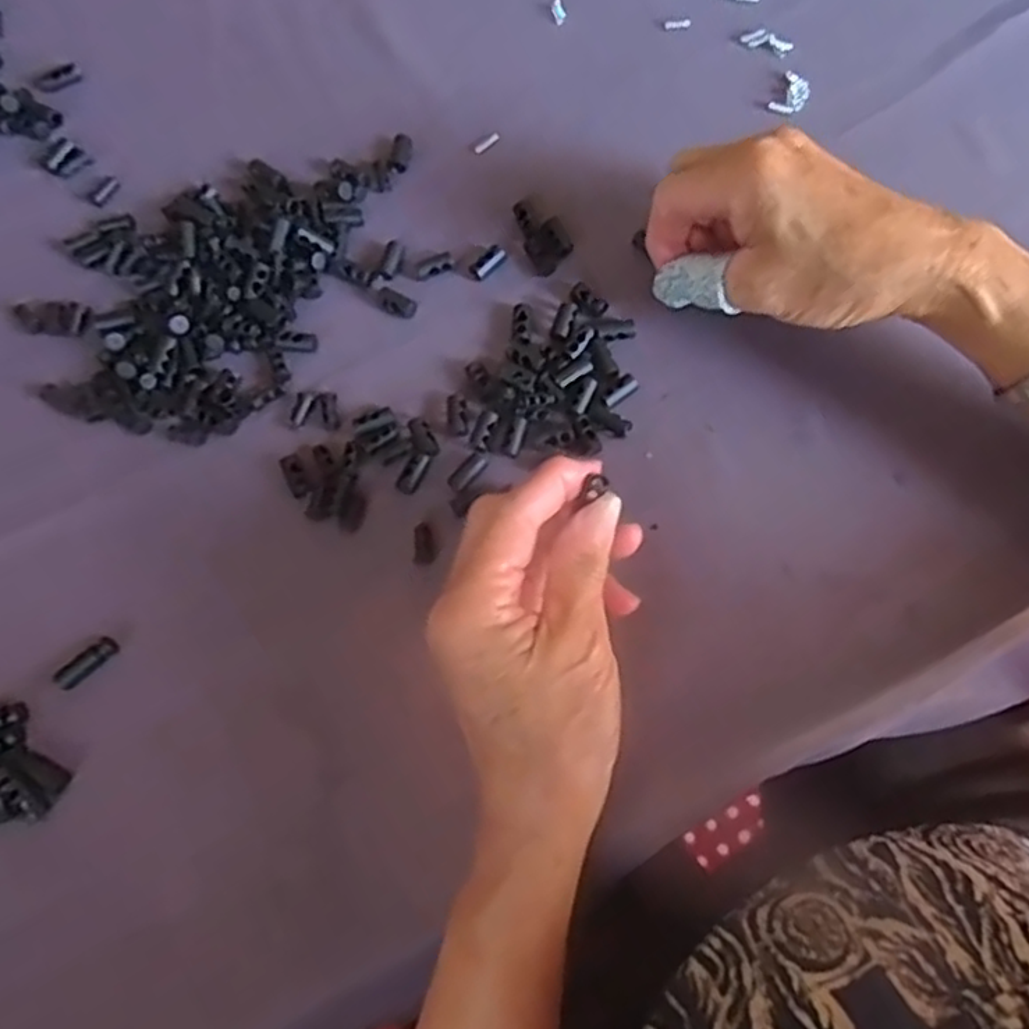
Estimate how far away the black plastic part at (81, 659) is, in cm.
33.4
